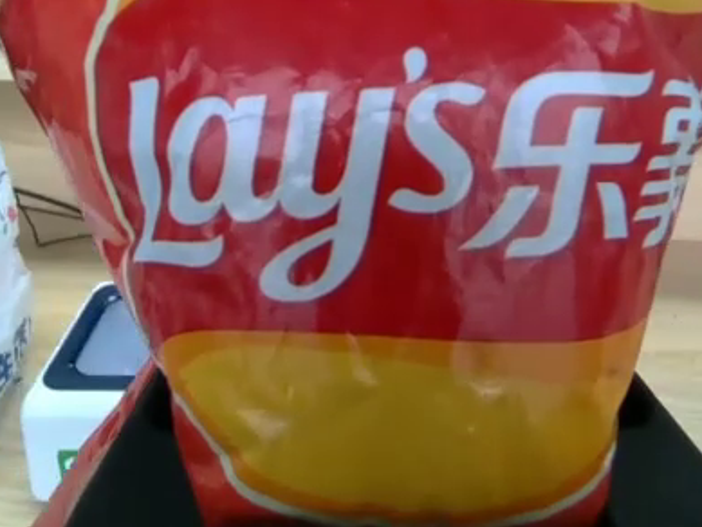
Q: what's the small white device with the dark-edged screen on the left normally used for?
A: probably taking or scanning payments
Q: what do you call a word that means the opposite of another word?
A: an antonym
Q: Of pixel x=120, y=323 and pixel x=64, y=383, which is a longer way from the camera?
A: Pixel x=120, y=323
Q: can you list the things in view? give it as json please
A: ["red and yellow lay's bag", "white device with a dark-edged screen", "white printed bag or package at the left edge", "thin dark cable", "light wooden surface", "dark gripper parts"]
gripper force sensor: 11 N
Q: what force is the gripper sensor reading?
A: 11 N
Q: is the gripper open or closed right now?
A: it looks partly open, with its dark jaws apart on either side of the bag.
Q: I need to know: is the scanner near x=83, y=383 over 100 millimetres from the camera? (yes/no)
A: Yes
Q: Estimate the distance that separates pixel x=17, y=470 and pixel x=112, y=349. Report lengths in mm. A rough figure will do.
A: Approximately 80 millimetres
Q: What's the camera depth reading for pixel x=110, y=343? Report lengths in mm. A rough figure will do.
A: Approximately 300 millimetres
